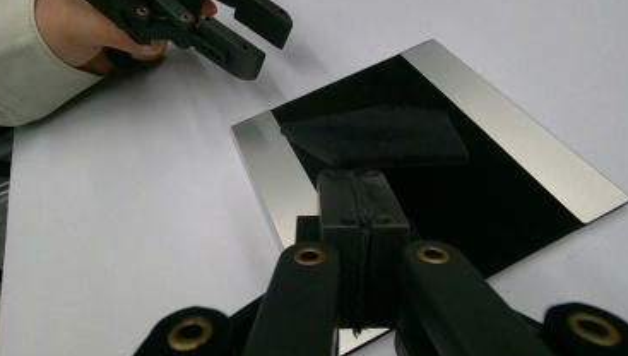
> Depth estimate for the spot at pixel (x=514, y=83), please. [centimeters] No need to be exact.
approx. 24 centimeters
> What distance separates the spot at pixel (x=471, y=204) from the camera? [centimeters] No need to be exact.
approx. 19 centimeters
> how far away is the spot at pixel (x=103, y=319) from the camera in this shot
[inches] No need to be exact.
approx. 8 inches
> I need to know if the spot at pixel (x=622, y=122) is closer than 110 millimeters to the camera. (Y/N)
N
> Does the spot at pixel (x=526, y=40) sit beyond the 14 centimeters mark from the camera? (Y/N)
Y
